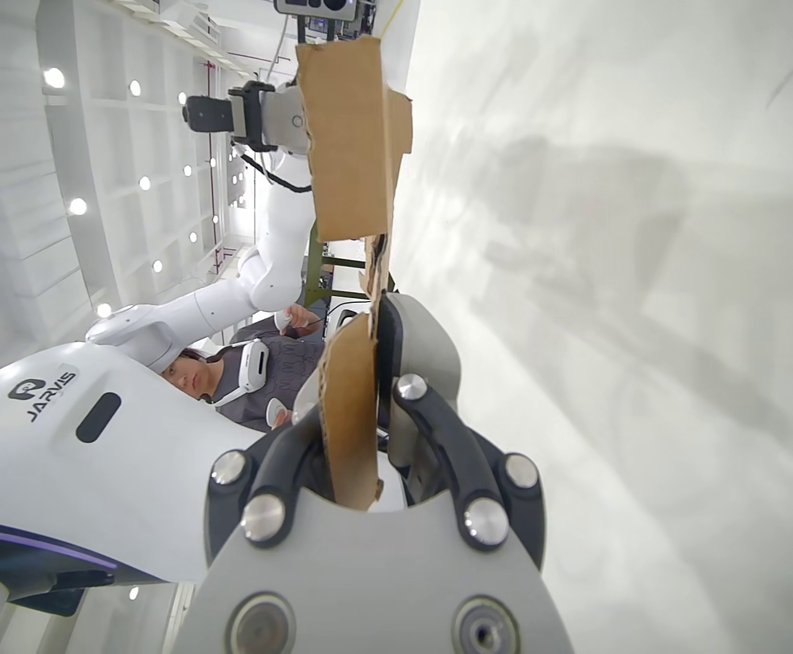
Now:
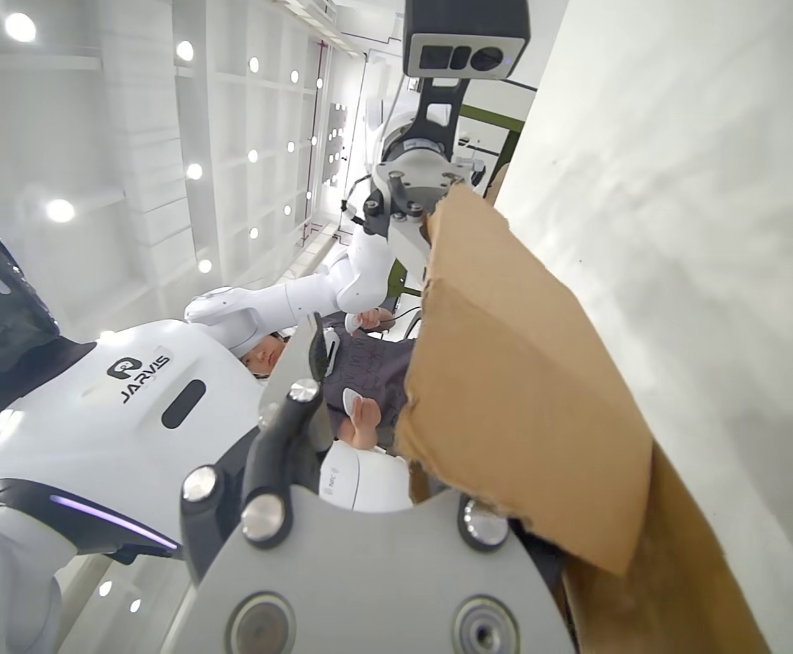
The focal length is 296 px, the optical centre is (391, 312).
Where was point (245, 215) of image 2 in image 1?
[145, 248]
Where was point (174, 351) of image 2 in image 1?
[79, 367]
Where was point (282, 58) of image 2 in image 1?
[166, 80]
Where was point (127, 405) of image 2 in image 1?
[35, 424]
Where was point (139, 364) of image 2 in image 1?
[42, 383]
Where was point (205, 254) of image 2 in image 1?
[102, 297]
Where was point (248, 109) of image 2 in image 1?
[133, 134]
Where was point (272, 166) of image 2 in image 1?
[169, 193]
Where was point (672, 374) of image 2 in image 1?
[510, 277]
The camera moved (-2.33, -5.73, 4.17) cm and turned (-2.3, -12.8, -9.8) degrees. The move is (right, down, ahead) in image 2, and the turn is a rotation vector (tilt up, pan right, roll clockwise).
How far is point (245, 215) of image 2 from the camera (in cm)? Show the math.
Match in image 1: (145, 248)
Lens distortion: too large to triangulate
Estimated depth ≈ 549.7 cm
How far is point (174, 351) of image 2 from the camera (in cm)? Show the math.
Match in image 1: (79, 367)
Lens distortion: too large to triangulate
Estimated depth ≈ 37.4 cm
